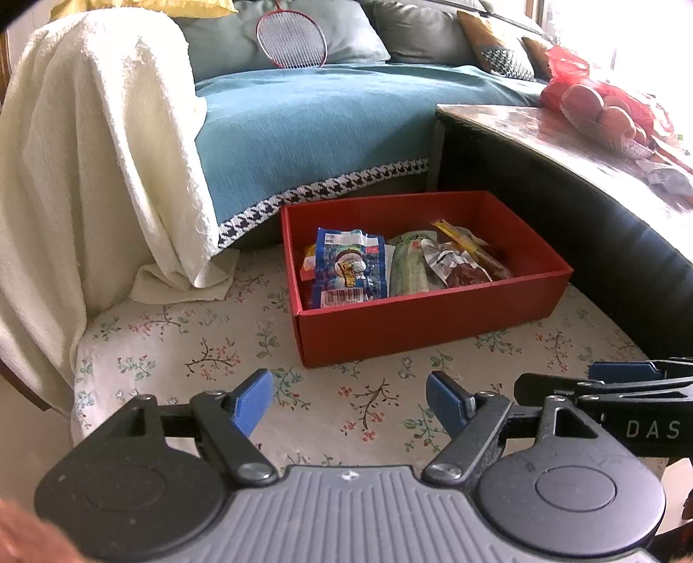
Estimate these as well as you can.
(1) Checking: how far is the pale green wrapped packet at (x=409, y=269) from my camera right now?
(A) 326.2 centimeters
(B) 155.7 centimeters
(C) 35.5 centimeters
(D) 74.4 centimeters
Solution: (C)
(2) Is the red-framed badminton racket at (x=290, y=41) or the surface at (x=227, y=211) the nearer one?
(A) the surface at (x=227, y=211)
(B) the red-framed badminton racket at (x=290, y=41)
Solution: (A)
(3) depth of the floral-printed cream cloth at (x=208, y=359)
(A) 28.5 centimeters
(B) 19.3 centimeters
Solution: (A)
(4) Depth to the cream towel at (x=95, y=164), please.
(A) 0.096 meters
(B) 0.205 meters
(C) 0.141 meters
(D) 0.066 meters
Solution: (B)
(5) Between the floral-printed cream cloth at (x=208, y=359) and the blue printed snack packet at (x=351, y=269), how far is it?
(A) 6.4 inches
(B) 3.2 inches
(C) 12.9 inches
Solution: (A)
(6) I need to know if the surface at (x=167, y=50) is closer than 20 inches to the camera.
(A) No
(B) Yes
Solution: (B)
